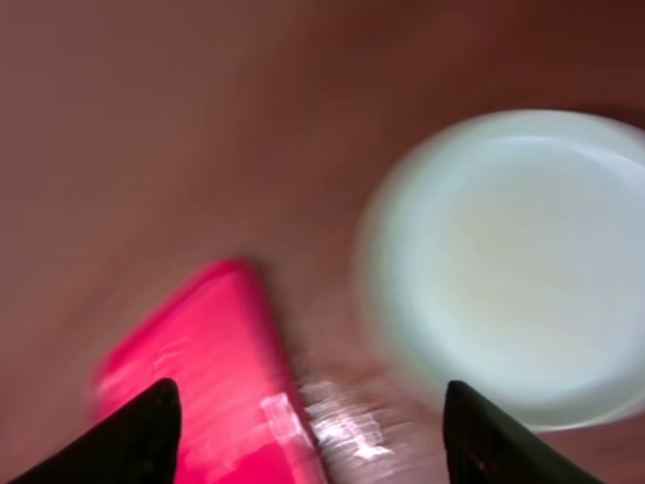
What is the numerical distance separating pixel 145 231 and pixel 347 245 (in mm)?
316

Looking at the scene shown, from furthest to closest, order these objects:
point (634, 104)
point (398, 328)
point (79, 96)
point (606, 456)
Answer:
point (79, 96) > point (398, 328) > point (634, 104) > point (606, 456)

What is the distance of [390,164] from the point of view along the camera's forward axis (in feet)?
1.166

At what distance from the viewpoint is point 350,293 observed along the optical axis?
1.163ft

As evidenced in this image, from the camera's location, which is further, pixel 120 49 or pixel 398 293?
pixel 120 49

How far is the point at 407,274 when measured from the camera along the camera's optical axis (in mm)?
319

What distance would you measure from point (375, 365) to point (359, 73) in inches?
9.99

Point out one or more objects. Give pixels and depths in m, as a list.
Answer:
- plate (551, 262): 0.267 m
- tray (210, 377): 0.429 m

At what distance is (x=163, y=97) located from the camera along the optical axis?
48.3cm

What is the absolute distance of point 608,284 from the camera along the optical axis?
248 mm

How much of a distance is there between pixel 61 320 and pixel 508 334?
0.646 meters

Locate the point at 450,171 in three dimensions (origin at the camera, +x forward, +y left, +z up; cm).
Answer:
(30.5, -8.9, 4.9)

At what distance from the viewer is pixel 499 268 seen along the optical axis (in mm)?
285

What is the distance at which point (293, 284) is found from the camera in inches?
15.43

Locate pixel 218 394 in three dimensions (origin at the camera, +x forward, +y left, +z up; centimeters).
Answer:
(41.6, 10.0, -14.7)

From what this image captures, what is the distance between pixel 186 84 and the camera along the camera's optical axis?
18.88 inches

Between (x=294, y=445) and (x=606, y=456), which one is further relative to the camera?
(x=294, y=445)

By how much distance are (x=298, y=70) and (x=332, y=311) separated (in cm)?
24.8
